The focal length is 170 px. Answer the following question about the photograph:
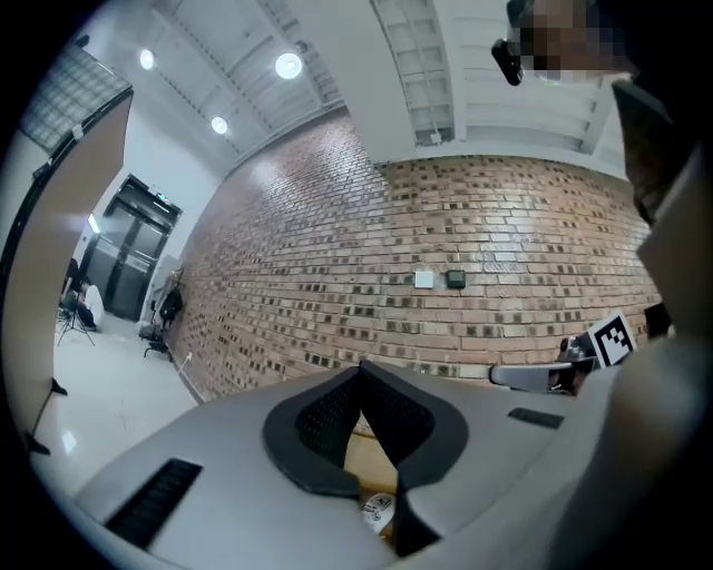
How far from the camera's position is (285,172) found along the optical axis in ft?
6.374

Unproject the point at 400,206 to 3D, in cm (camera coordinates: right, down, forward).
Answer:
(27.8, -49.4, 103.1)

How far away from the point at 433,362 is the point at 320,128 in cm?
362.1

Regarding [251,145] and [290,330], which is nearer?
[290,330]

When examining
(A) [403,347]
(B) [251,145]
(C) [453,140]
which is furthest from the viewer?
(B) [251,145]

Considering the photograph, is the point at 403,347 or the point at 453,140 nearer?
the point at 403,347

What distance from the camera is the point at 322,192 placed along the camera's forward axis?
140.2 centimetres

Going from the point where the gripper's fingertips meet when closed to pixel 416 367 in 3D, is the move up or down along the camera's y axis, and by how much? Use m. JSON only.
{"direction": "down", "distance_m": 0.332}

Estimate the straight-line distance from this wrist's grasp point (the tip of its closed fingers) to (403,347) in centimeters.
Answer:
70.0

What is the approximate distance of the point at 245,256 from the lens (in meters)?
1.503

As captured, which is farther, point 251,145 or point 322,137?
point 251,145

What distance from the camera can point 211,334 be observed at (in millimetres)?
1311

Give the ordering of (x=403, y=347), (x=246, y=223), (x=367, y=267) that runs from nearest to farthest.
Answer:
(x=403, y=347)
(x=367, y=267)
(x=246, y=223)

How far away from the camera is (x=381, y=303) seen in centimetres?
84.6

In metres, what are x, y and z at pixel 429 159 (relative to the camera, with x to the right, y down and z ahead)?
(0.572, -0.978, 1.112)

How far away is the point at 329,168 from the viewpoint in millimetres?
1540

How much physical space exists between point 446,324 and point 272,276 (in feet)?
3.983

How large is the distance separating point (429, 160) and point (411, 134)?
0.845 feet

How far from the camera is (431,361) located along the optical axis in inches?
26.16

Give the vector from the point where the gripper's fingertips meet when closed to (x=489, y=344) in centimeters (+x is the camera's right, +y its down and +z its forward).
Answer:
(56.3, 22.1, 48.5)

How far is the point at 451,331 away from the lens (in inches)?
26.74

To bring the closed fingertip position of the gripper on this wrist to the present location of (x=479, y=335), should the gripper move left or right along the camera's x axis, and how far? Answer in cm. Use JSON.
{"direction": "right", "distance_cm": 52.6}

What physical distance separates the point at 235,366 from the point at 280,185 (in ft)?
6.643

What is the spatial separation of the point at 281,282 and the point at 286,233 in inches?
18.55

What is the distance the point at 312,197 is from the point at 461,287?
1405mm

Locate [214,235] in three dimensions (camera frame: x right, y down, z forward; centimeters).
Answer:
(-232.2, -74.8, 218.1)

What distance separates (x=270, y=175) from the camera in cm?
214.7
